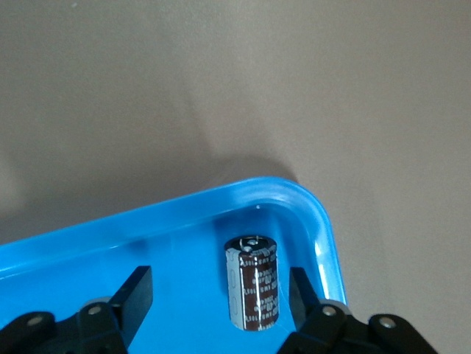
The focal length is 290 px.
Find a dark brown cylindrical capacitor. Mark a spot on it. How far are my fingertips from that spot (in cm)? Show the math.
Where the fingertips would meet: pixel (219, 288), depth ≈ 16.4 cm
Dark brown cylindrical capacitor: pixel (251, 254), depth ≈ 14.7 cm
Forward = object depth - fingertip depth = 14.7 - 16.4 = -1.7 cm
Right of the fingertips ≈ 1.7 cm
Down from the fingertips ≈ -2.4 cm
Straight-line distance = sqrt(forward^2 + right^2 + down^2) = sqrt((-1.7)^2 + 1.7^2 + (-2.4)^2) = 3.4 cm
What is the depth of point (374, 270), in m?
0.188
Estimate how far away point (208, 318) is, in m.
0.182
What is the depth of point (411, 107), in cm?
17.1
